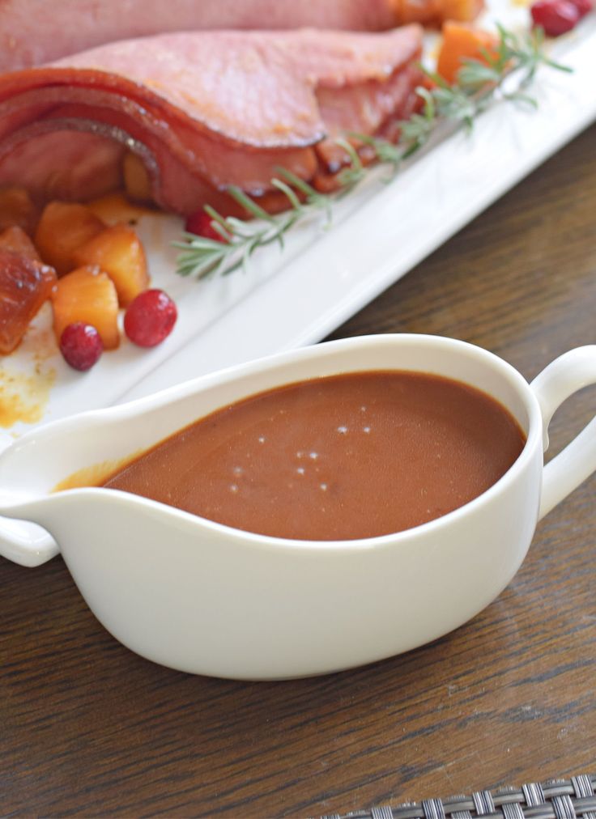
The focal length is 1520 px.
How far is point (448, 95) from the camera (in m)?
0.521
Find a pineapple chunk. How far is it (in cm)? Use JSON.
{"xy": [87, 303], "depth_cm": 45.4}
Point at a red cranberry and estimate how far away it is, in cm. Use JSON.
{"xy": [150, 318], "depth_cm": 44.9}
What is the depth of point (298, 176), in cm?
51.0
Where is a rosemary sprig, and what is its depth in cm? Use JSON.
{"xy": [385, 153], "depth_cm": 51.2}
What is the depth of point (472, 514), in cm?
33.1
